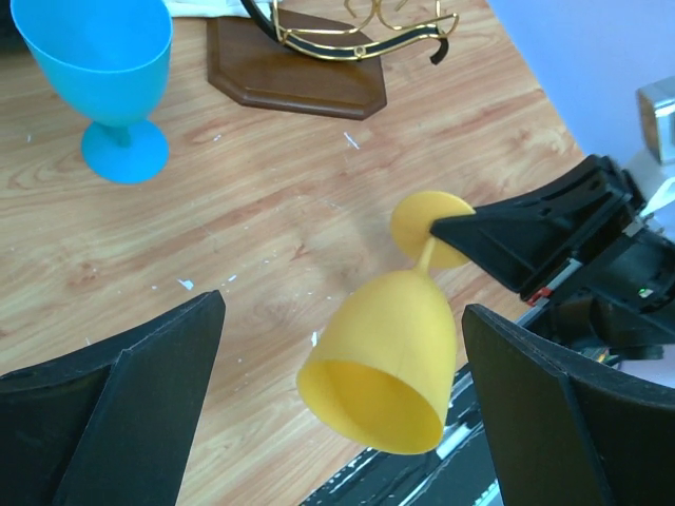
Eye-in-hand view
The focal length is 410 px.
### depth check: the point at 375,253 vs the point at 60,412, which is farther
point at 375,253

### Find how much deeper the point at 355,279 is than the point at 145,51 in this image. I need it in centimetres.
15.1

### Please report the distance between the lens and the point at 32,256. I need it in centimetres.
34.4

